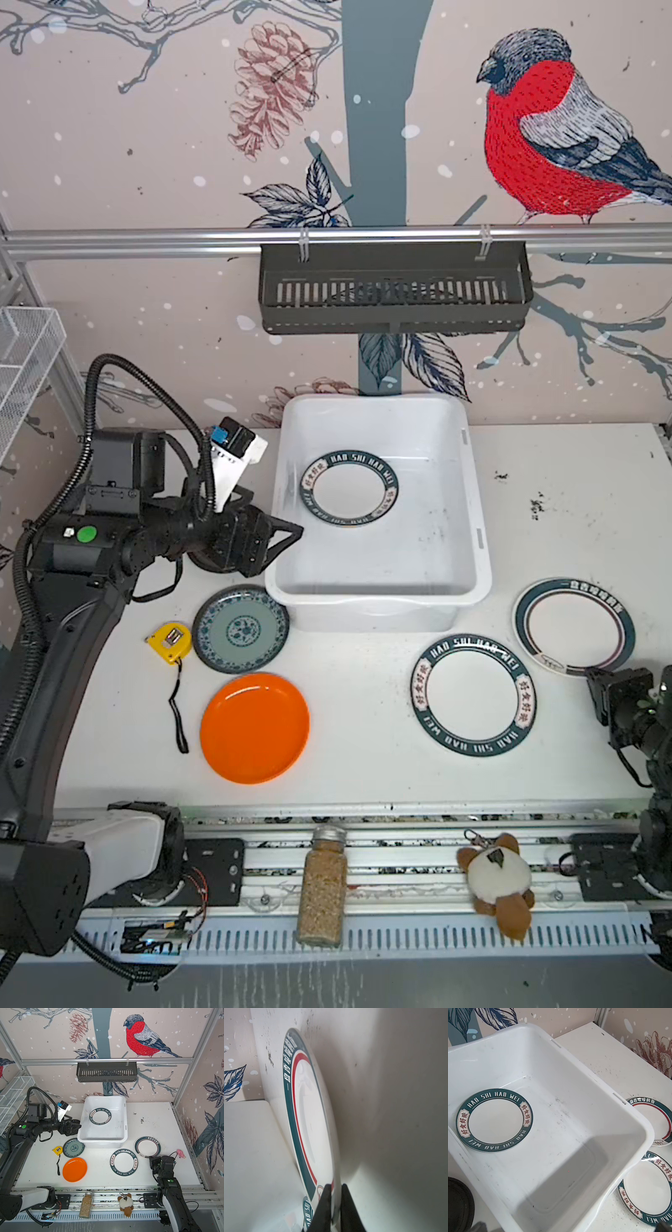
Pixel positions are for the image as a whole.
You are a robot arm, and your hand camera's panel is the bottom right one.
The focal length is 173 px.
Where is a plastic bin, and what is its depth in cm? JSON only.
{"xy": [490, 1061], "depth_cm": 43.7}
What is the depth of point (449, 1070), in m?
0.380
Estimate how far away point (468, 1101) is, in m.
0.440
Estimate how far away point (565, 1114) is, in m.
0.508
